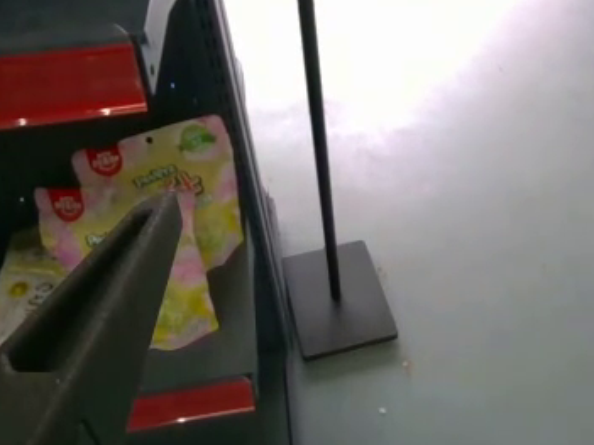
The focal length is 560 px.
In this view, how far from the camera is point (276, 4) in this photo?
225.1 centimetres

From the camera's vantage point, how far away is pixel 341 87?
1889mm

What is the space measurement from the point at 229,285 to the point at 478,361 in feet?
2.298

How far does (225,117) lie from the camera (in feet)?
2.388

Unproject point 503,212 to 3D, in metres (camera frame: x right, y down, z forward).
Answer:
(0.562, -0.027, 1.458)

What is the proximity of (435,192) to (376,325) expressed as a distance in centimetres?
49.0

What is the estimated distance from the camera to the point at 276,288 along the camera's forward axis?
1.009m

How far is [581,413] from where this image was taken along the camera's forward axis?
3.583 ft

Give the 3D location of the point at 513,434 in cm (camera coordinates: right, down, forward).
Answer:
(43.7, 42.7, 107.3)

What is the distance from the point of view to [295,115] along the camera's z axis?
181.0 cm

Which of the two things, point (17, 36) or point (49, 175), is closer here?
point (17, 36)

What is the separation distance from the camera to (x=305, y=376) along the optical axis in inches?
46.77

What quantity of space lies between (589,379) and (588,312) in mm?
176

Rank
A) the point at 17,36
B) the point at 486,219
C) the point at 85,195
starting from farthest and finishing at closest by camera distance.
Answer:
the point at 486,219 > the point at 85,195 > the point at 17,36

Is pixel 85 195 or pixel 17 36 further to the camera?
pixel 85 195

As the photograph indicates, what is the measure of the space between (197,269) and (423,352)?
0.749 meters

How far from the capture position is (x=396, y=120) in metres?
1.740

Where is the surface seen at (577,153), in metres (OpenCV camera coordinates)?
(0.839, -0.207, 1.583)

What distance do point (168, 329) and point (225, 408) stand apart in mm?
113

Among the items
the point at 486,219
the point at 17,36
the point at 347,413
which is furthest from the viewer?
the point at 486,219

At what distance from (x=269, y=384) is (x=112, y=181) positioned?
55.3cm

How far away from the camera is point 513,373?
3.812 ft

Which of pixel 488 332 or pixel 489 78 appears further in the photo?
pixel 489 78
